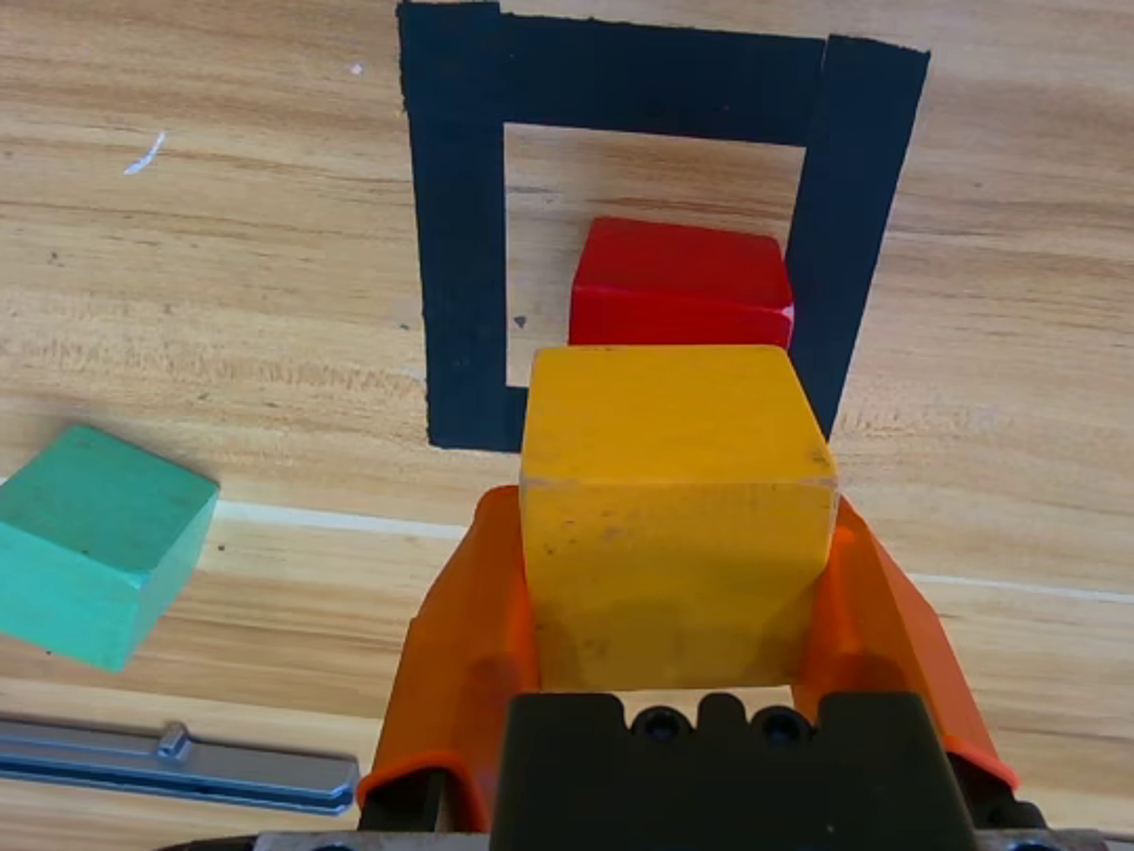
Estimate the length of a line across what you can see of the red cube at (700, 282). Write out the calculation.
True span ≈ 4.1 cm
Edge pixels: (575, 280), (789, 284)
Span in the image = √((789 - 575)² + (284 - 280)²) = 214 px
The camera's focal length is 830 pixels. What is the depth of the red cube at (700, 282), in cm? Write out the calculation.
Distance from the camera = focal length × true span / span in the image = 830 × 4.1 / 214 = 15.9 cm
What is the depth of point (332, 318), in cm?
19.7
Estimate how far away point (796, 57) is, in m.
0.158
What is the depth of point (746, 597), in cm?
12.0
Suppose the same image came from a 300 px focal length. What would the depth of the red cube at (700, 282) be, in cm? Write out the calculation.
Distance from the camera = focal length × true span / span in the image = 300 × 4.1 / 214 = 5.7 cm
